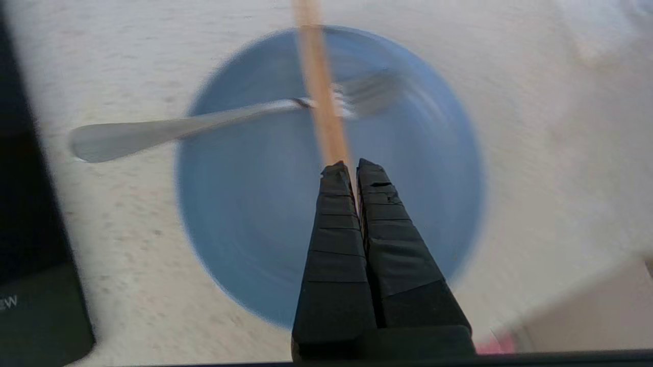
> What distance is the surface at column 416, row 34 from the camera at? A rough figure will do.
26 cm
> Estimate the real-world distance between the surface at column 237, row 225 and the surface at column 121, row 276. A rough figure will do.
7 cm
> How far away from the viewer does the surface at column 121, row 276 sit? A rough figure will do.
20 cm
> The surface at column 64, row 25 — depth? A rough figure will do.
22 cm
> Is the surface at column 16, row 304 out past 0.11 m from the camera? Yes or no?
yes
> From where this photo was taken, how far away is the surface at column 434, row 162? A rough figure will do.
23 cm
